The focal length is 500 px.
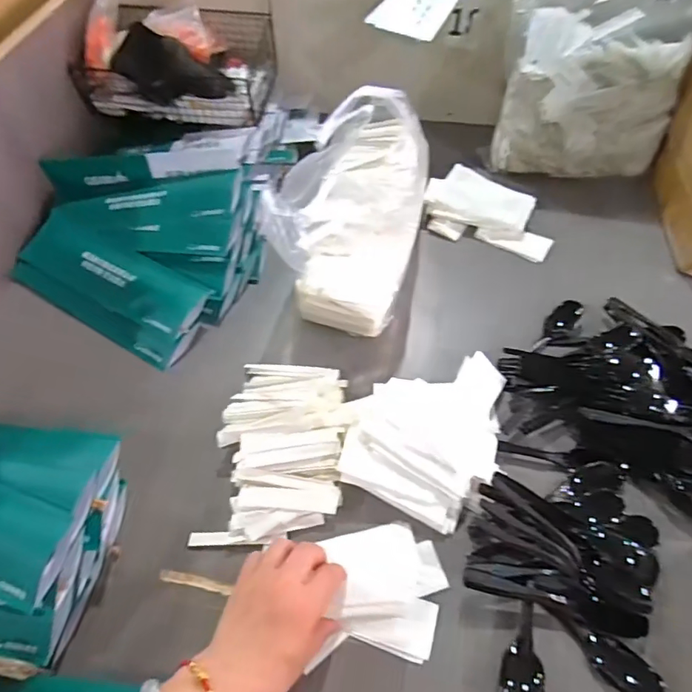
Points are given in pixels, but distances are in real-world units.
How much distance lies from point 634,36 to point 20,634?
951 mm

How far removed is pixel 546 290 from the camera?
63.9 cm

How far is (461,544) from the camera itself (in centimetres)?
47.1

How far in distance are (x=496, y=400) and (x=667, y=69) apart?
0.49m

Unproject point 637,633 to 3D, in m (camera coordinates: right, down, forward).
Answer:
(0.239, 0.237, 0.422)

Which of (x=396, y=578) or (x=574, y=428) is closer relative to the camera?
(x=396, y=578)

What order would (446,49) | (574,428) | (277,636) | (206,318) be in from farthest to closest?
(446,49) → (206,318) → (574,428) → (277,636)

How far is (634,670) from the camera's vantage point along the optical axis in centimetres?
39.1

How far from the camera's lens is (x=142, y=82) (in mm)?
702

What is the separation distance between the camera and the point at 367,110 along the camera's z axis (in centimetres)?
55.6

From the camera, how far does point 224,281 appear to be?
60.4 cm

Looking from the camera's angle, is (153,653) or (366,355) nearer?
(153,653)

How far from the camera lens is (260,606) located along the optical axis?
0.37 meters

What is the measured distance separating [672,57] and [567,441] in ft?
1.68

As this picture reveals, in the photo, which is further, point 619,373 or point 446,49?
point 446,49

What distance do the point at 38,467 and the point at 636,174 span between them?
33.58 inches

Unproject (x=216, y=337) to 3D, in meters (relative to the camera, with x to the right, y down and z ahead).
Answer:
(-0.156, -0.011, 0.596)

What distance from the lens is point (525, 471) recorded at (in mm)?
518

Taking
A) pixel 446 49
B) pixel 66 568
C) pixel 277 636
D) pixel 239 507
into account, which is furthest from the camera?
pixel 446 49

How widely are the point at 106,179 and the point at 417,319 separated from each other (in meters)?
0.46

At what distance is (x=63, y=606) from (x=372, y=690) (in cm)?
26.1

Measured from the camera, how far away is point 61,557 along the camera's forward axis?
39.8 cm

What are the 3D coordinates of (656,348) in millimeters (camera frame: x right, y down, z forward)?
(350, 3, 582)
